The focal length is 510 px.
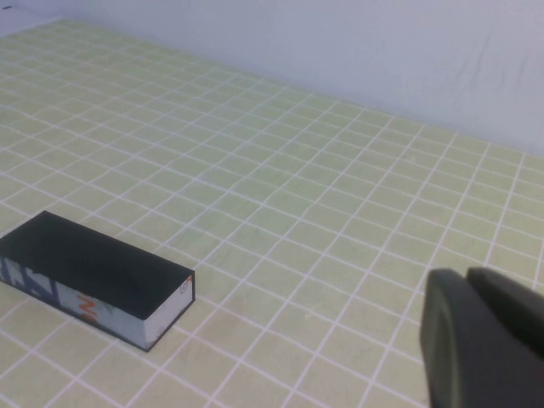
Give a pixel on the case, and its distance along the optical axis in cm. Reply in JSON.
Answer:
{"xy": [93, 276], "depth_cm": 43.1}

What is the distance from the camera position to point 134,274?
1.437 ft

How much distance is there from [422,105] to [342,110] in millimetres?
129

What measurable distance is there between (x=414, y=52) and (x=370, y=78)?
3.17 inches

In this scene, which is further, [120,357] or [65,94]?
[65,94]

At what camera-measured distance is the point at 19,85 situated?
0.852m

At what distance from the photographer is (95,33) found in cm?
109.3

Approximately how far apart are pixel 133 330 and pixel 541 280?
41.0 centimetres

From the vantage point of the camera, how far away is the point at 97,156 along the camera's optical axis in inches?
26.85

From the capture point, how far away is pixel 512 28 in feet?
2.227

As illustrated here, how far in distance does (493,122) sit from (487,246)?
10.38 inches

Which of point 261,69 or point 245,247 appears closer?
point 245,247

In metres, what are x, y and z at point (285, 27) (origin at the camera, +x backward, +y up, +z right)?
(-0.831, 0.301, 0.024)

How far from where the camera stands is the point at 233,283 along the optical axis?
509 millimetres

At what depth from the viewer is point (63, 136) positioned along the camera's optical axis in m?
0.719

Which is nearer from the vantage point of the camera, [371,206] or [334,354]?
[334,354]

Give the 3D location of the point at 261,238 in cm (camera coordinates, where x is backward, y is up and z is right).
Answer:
(-56.9, -2.6, -1.0)

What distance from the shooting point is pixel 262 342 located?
45.0 cm
